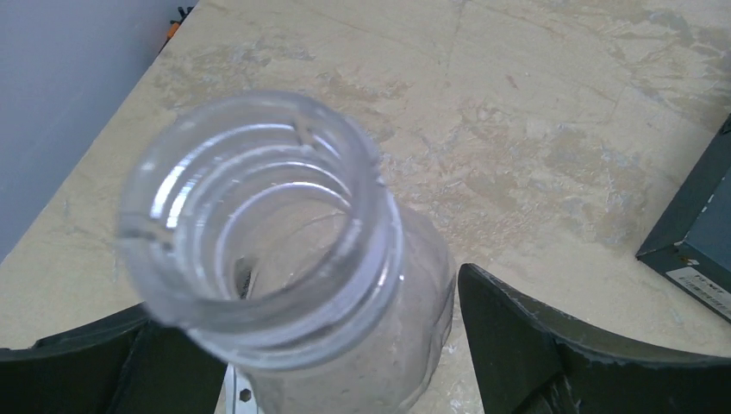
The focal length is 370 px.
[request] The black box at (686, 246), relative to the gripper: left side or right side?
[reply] right
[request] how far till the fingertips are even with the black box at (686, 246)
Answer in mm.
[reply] 38
